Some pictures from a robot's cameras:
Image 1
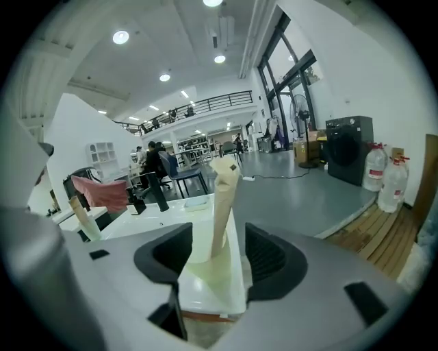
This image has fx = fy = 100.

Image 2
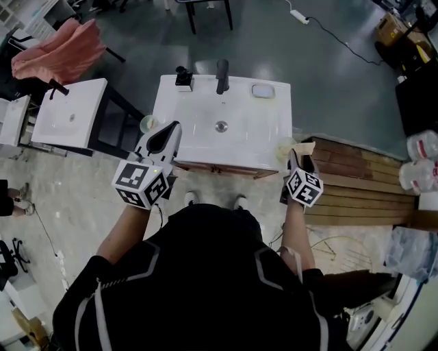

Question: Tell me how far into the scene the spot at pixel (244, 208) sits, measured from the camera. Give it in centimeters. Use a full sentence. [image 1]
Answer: The spot at pixel (244, 208) is at a depth of 106 cm.

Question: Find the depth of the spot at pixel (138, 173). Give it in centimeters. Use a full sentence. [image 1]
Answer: In camera coordinates, the spot at pixel (138, 173) has a depth of 345 cm.

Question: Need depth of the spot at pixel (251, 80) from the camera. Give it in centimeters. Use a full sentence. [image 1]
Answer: The distance from the camera to the spot at pixel (251, 80) is 418 cm.

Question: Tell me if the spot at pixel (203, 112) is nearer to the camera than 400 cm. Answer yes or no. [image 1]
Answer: no

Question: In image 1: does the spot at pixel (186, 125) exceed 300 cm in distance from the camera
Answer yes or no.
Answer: yes

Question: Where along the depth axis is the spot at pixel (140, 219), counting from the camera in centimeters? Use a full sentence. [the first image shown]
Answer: From the lens, the spot at pixel (140, 219) is about 39 cm away.

